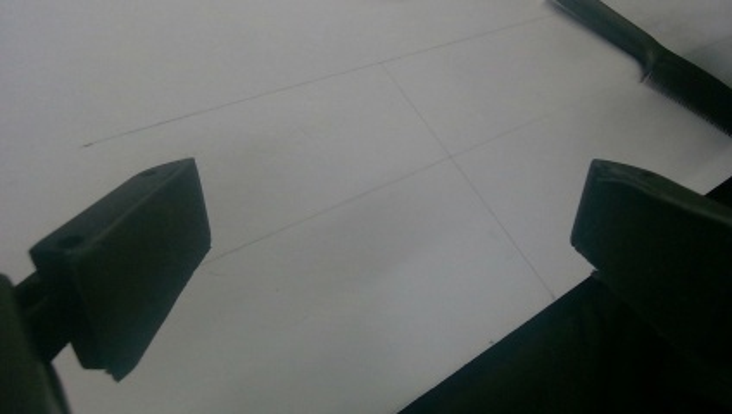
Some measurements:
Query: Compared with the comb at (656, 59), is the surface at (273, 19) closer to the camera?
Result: Yes.
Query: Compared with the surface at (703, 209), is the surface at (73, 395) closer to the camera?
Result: No.
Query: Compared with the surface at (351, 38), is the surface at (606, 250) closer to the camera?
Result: Yes.
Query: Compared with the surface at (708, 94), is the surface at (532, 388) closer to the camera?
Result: Yes.
